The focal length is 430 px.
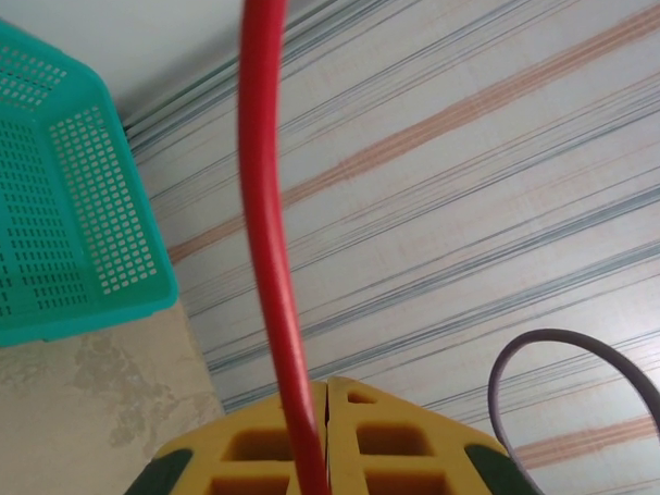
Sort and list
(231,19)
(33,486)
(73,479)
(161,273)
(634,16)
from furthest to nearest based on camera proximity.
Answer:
(231,19) → (634,16) → (161,273) → (73,479) → (33,486)

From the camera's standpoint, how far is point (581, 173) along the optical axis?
24.43 inches

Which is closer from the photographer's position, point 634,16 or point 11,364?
point 11,364

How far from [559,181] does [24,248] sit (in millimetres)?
719

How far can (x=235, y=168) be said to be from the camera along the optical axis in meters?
0.76

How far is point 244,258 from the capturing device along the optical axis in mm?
762

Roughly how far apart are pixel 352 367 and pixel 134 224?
1.350 feet

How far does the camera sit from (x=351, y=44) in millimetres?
698

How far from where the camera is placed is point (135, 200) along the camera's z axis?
558 millimetres

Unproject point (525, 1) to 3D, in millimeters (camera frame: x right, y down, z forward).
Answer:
(292, -367, 627)

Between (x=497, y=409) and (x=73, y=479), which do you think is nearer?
(x=73, y=479)

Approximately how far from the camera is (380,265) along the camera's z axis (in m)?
0.70

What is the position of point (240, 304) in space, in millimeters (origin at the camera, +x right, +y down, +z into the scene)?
(-162, 102, 766)

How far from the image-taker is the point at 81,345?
0.51 metres

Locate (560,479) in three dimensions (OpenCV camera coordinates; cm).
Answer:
(34.7, 34.9, 64.4)

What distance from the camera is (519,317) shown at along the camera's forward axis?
650 millimetres

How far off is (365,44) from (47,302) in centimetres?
59.6

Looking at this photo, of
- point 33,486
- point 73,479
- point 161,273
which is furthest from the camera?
point 161,273

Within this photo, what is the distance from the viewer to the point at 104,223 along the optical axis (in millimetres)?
560

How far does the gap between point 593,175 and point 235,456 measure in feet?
2.27

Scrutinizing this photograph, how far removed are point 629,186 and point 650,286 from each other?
145 millimetres

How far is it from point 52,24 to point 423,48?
545 millimetres

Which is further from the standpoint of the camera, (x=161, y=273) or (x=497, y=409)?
(x=497, y=409)
